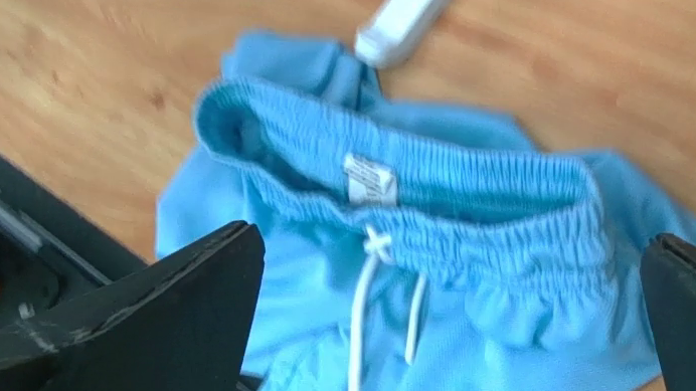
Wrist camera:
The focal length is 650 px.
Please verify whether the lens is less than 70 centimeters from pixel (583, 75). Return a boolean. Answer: True
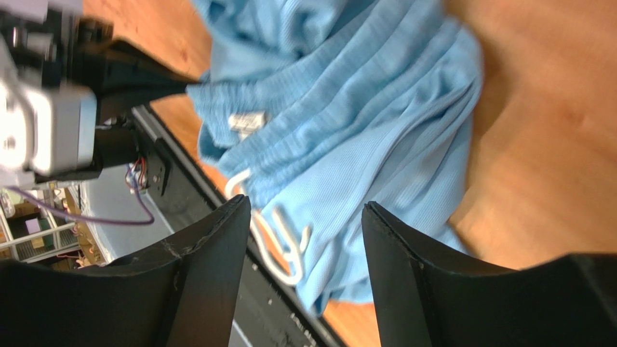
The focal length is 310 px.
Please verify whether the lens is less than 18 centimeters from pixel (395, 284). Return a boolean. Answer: True
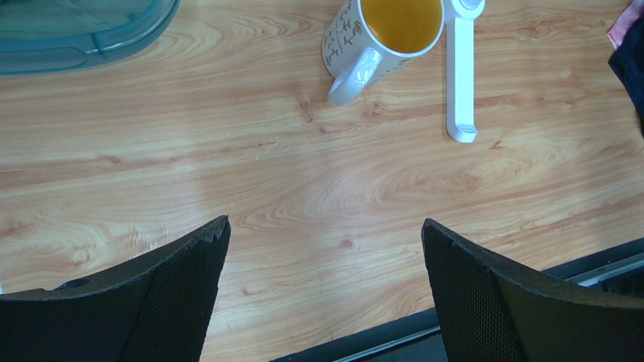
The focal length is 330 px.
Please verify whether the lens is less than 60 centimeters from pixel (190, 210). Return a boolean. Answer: True
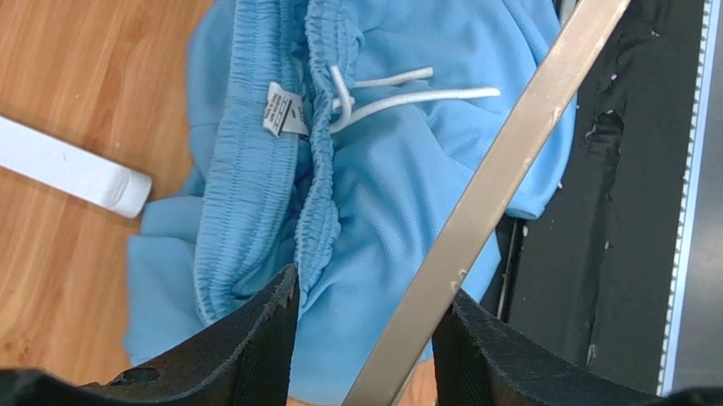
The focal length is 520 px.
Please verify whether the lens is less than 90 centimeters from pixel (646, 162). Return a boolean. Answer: True
